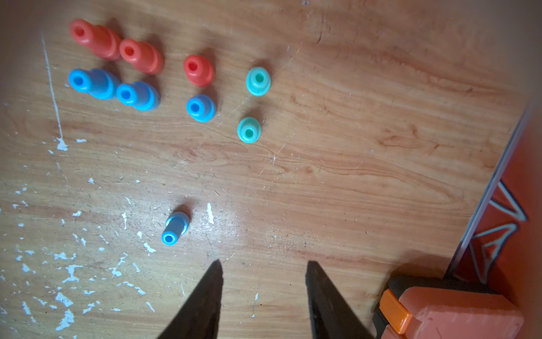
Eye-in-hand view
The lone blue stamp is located 6.1 inches from the end effector's fingertips.
